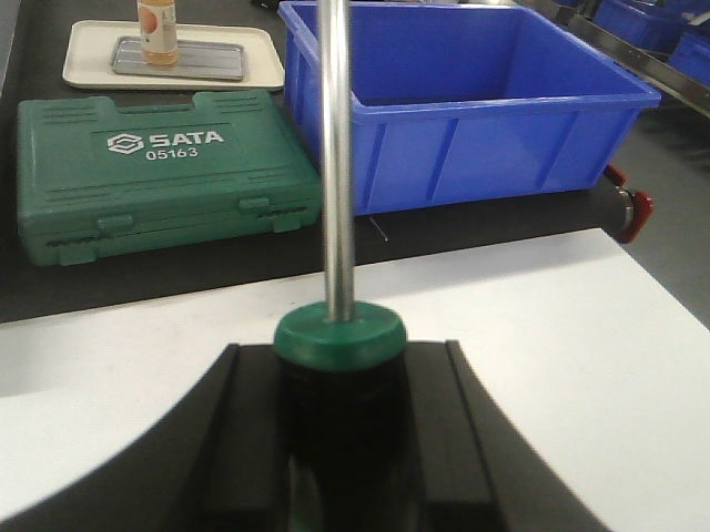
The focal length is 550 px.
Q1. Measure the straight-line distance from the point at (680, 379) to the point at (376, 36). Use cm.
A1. Approx. 68.1cm

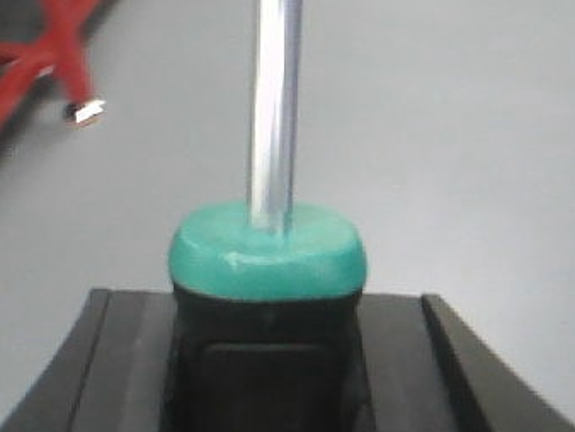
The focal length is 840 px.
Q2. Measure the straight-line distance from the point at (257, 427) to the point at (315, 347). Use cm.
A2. Approx. 1.2cm

